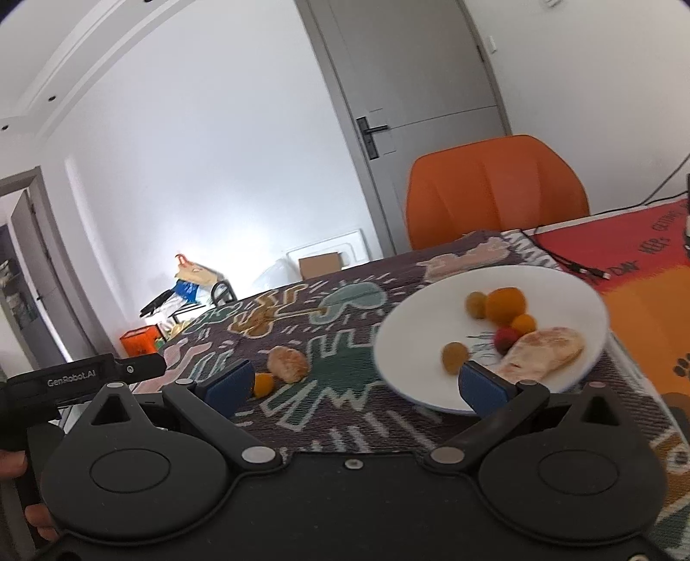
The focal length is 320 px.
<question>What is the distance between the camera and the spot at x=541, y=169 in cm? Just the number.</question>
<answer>67.5</answer>
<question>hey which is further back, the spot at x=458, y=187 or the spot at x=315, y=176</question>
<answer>spot at x=315, y=176</answer>
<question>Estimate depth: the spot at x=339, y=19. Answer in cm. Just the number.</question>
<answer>130.4</answer>
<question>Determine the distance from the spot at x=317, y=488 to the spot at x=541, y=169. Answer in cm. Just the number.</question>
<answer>85.3</answer>
